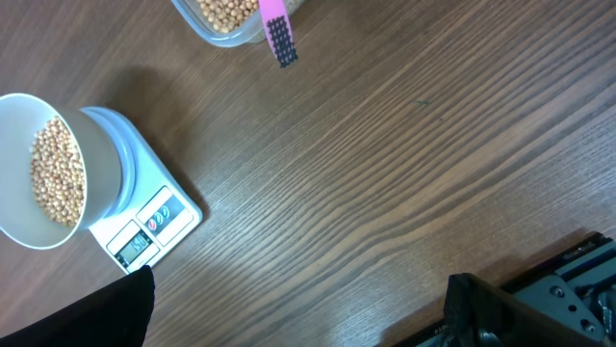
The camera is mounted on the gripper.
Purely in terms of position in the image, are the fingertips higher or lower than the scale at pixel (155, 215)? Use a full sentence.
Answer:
The fingertips are lower in the image.
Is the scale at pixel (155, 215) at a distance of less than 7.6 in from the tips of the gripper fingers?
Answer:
no
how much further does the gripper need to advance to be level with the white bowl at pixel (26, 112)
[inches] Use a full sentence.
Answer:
Along where the gripper points, the separation between its tips and the white bowl at pixel (26, 112) is 10.9 in.
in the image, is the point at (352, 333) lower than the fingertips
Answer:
Yes.
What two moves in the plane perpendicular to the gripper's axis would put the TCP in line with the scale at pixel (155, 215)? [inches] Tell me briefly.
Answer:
Move 7.5 in left and 5.5 in down.
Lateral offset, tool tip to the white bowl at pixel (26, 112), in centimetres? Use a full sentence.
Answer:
Laterally, the white bowl at pixel (26, 112) lies away from the gripper tips by 32.1 cm left.
